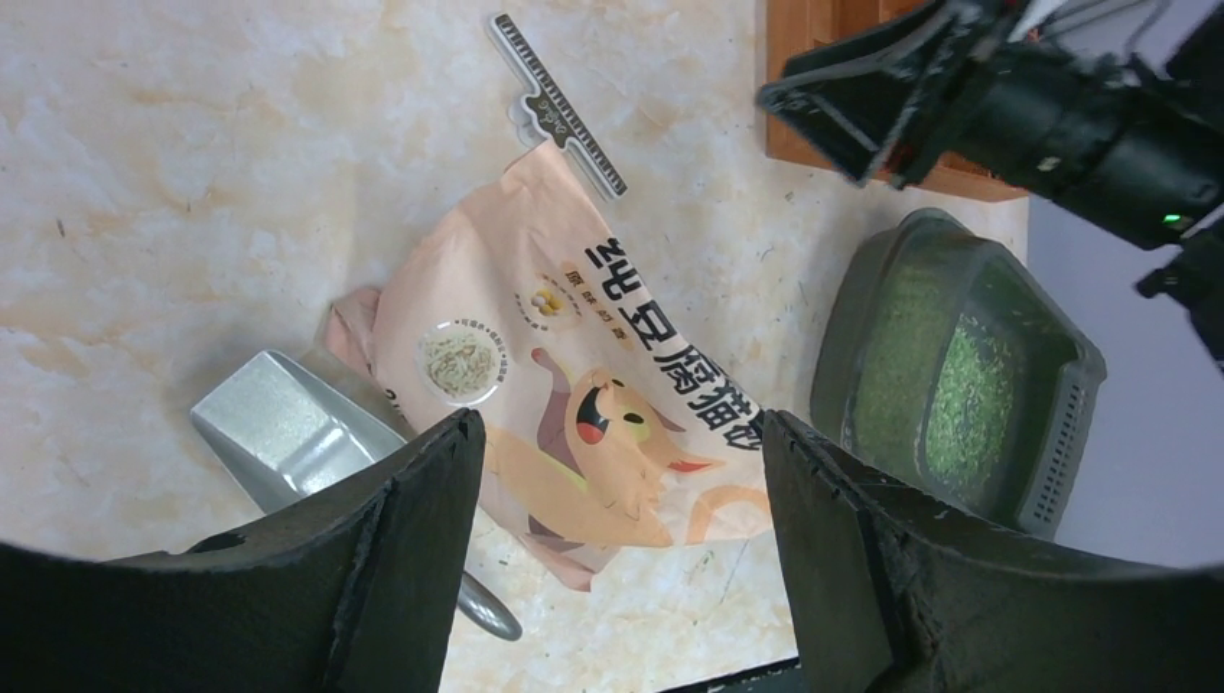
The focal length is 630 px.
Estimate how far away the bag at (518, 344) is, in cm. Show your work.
Physical size ≈ 22.3 cm
Endpoints: (433, 234), (672, 543)
Size in the image = √((672 − 433)² + (543 − 234)²) = 391 px
Depth = focal length × physical size / size in the image = 630 × 22.3 / 391 = 35.9 cm
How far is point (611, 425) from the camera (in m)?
0.360
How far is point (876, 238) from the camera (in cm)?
58.6
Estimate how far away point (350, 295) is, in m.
0.376
